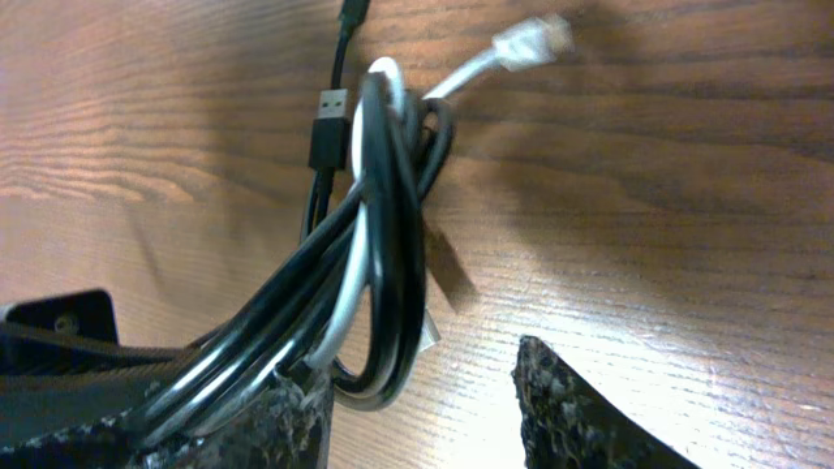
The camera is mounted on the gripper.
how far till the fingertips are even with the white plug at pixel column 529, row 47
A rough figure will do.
~4 inches
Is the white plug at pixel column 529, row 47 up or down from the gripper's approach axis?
up
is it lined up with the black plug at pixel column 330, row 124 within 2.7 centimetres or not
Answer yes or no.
no
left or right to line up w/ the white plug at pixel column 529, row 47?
right
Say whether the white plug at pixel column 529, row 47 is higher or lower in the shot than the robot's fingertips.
higher
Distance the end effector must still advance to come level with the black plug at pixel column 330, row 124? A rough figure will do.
~5 inches
